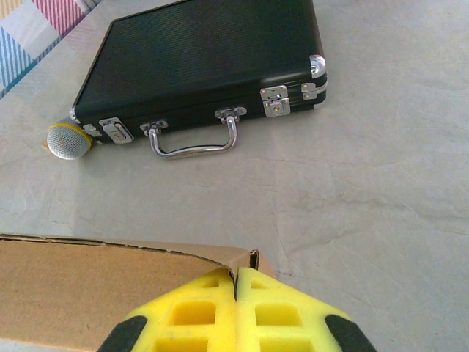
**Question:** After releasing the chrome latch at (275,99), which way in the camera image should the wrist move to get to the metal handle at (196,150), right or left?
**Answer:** Left.

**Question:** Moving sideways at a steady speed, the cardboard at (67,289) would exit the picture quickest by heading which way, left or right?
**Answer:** Left.

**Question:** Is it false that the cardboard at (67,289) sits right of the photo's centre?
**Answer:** Yes.

